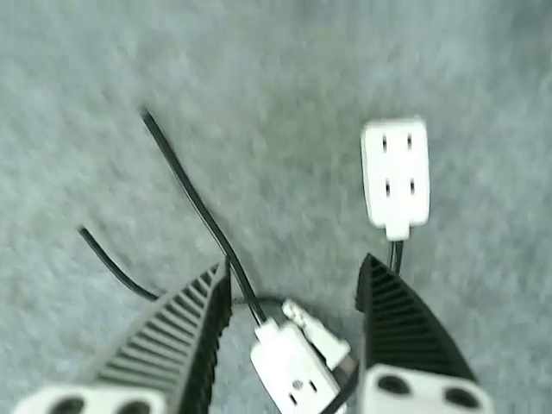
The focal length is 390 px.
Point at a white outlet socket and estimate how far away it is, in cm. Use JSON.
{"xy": [396, 177], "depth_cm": 18.7}
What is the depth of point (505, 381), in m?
0.201
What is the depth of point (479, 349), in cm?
20.2
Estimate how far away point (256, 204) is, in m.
0.208
